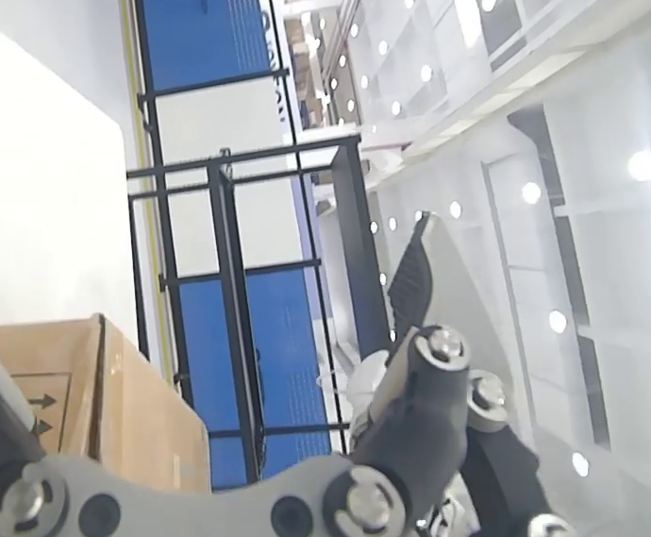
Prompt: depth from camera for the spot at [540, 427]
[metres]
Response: ~5.599 m.

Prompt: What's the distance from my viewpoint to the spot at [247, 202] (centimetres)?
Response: ~320.4 cm.

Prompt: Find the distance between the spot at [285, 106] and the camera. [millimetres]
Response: ~3182 mm.

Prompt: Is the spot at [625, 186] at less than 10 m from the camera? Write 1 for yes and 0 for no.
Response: 1

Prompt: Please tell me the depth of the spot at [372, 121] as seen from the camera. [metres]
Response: ~5.429 m.

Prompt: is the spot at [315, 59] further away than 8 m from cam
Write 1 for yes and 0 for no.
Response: 0

